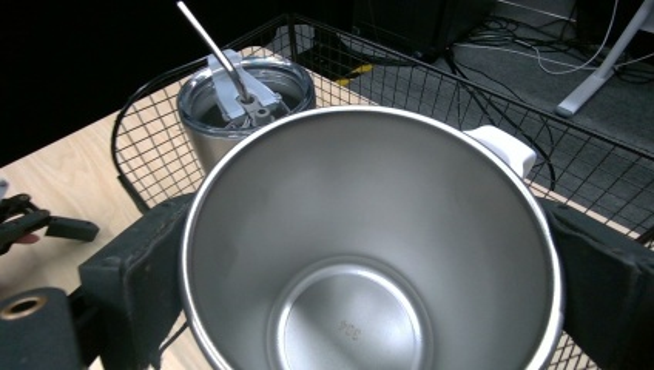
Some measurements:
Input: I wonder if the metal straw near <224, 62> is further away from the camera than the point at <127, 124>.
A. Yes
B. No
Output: B
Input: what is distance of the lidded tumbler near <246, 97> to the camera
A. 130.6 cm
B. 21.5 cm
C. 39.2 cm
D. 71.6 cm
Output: B
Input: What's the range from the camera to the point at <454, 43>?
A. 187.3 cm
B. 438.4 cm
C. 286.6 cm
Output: A
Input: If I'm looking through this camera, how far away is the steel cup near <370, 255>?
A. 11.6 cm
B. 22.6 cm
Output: A
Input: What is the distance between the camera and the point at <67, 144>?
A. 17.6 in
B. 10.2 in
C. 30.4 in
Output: A
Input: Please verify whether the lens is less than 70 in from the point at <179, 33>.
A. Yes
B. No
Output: A
